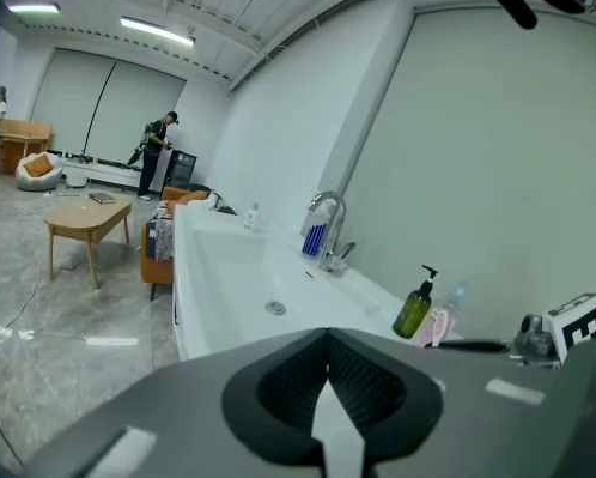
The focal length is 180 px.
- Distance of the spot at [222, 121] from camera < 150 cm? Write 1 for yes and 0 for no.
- 0
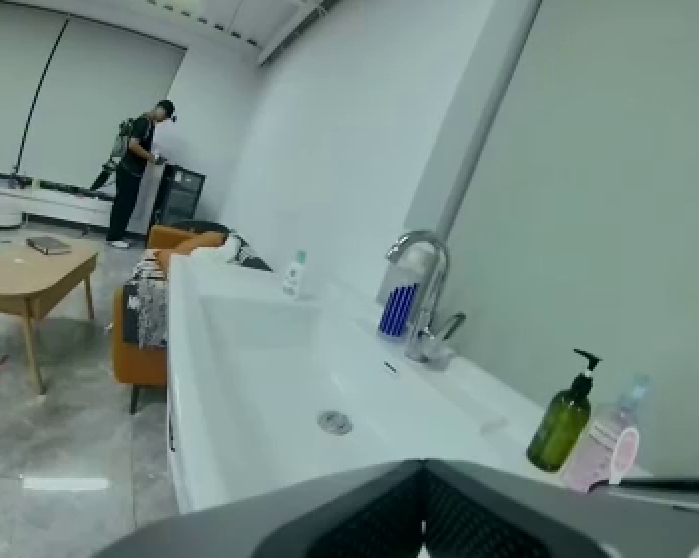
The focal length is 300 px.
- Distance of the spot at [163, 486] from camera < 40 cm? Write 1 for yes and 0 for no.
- 0
